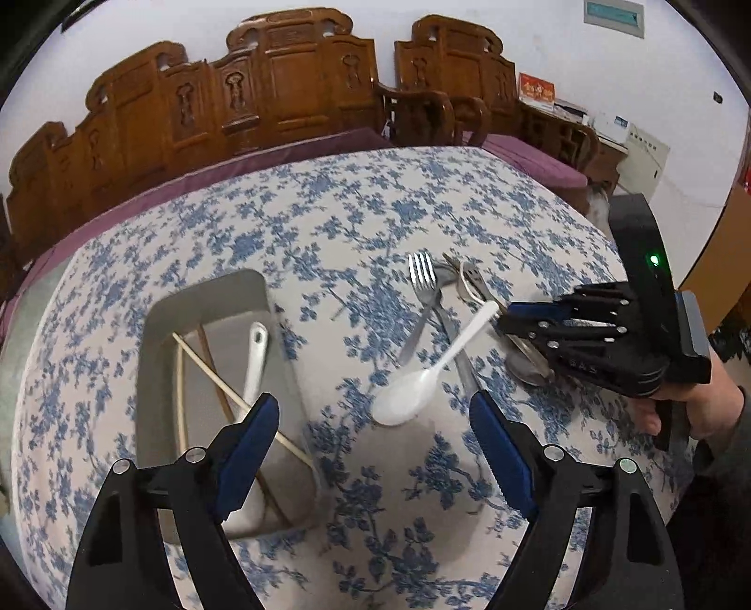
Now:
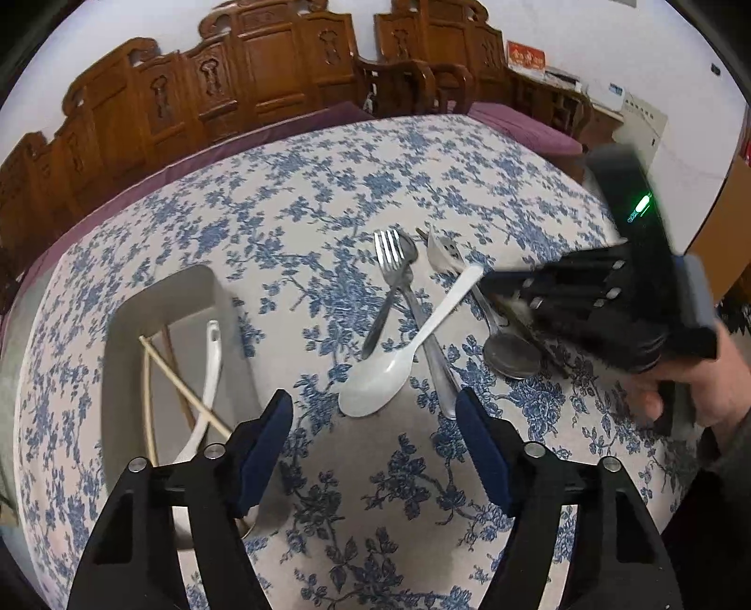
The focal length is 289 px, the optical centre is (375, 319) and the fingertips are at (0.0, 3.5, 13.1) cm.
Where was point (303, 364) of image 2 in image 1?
[345, 368]
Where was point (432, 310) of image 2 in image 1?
[461, 328]
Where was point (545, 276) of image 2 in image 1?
[560, 309]
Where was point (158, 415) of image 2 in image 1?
[192, 411]
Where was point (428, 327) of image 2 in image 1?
[458, 344]
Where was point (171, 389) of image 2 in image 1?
[209, 385]
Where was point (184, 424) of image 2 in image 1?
[222, 419]
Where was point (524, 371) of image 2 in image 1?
[540, 381]
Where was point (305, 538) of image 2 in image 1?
[346, 530]
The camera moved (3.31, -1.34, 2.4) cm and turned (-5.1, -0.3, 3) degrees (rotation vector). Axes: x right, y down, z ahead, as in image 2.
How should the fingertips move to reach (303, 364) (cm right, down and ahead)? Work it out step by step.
Match in image 1: (345, 368)
Lens distortion: small
With the camera's turn undone = (345, 368) rotated by (5.1, 0.3, -3) degrees = (349, 343)
Shift in x = 349 - 303 = 46 px
Pixels from centre = 349 - 375 = -26 px
Depth = (focal length · move right - pixels from centre · move ahead) / shift = (289 · 3.31 - (-26) · 2.4) / 46 = (956.59 - (-62.4)) / 46 = 1018.99 / 46 = 22.2 cm
Right of the camera ≈ -5.7 cm
Down from the camera ≈ 3.6 cm
From the fingertips = (right, down, depth) - fingertips = (-5.7, 3.6, 22.2) - (0.0, 3.5, 13.1) = (-5.7, 0.1, 9.1) cm
Would closing now pinch that exact spot? no
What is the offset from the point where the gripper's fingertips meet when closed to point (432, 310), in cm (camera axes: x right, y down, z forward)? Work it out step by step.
Match in image 1: (461, 328)
Lens distortion: too large to triangulate
Depth by eye ≈ 23.9 cm
Right of the camera = (x - centre x) · depth / focal length = (432 - 375) · 23.9 / 289 = 4.7 cm
Down from the camera = (y - centre y) · depth / focal length = (310 - 319) · 23.9 / 289 = -0.7 cm
From the fingertips = (right, down, depth) - fingertips = (4.7, -0.7, 23.9) - (0.0, 3.5, 13.1) = (4.7, -4.2, 10.8) cm
Would closing now pinch that exact spot? no
